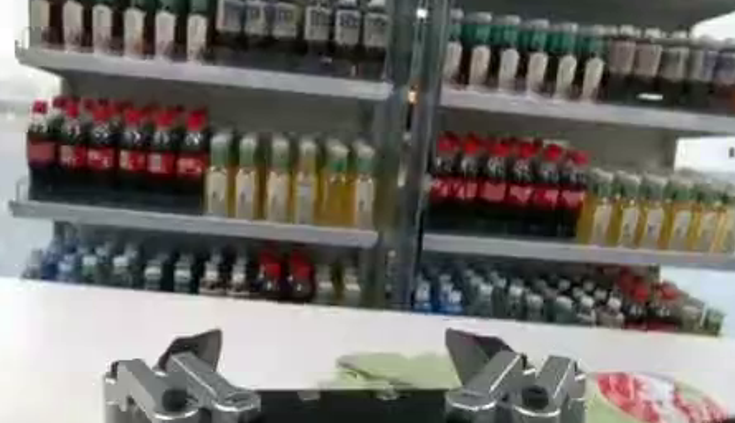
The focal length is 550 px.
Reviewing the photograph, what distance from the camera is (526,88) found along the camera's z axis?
1.445 metres

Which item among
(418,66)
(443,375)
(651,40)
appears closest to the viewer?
(443,375)

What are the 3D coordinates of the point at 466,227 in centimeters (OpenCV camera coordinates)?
(25.1, 4.0, 144.7)

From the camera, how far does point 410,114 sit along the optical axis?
128.1 cm

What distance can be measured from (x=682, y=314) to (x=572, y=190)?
0.461m

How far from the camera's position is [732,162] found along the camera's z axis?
2.208 meters

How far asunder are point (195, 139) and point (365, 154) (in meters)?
0.422

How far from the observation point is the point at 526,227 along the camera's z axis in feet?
4.866

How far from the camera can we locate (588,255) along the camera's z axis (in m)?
1.477

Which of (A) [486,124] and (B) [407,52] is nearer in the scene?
(B) [407,52]

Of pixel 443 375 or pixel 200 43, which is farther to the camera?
pixel 200 43

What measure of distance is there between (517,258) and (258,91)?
0.919 m

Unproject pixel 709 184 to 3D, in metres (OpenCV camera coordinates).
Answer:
(0.903, -0.073, 1.554)

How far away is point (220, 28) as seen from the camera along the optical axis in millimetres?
1274

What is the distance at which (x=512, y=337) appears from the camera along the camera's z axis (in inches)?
25.29

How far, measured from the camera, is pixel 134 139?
1.258 metres

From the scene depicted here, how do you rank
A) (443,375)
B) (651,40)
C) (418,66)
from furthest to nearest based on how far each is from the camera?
(651,40) → (418,66) → (443,375)

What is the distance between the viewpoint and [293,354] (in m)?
0.518

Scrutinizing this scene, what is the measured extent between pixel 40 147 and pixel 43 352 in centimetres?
95.4

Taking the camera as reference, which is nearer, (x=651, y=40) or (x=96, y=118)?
(x=96, y=118)

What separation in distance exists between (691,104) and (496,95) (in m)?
0.563

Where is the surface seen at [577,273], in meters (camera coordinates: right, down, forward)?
(0.629, 0.188, 1.733)

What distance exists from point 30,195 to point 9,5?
76.0 centimetres
